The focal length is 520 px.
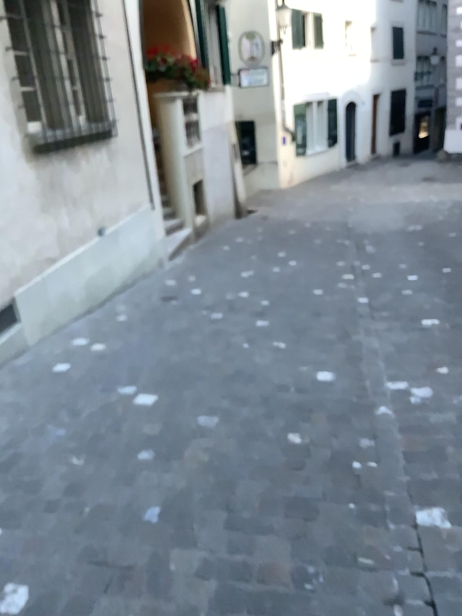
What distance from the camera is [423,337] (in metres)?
3.63

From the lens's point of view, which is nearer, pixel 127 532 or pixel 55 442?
pixel 127 532

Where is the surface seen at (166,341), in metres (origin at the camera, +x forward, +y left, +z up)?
(3.80, 0.47, -0.29)

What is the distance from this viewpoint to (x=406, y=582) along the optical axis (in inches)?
62.3

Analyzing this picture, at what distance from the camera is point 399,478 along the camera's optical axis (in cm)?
208

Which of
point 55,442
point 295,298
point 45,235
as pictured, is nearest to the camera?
point 55,442

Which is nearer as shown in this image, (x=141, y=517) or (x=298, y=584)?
(x=298, y=584)

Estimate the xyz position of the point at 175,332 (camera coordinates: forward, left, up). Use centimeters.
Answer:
(399, 42, -24)

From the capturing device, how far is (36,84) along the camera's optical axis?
12.7 ft

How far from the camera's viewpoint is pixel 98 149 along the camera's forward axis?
491cm

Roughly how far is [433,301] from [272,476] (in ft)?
9.37

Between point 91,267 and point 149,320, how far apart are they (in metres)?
0.85

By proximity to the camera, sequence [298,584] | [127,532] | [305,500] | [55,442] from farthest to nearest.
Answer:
[55,442] → [305,500] → [127,532] → [298,584]

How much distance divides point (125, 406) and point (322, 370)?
1197 millimetres

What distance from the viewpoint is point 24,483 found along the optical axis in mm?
2117

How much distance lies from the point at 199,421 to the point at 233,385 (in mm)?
462

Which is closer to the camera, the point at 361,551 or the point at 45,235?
the point at 361,551

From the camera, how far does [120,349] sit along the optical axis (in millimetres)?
3686

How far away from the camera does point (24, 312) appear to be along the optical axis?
3689 mm

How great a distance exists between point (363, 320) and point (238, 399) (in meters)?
1.67

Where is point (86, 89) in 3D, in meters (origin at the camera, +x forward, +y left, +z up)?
(4.68, 1.29, 1.91)

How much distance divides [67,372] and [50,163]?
1.75 m

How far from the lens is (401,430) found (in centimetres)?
242
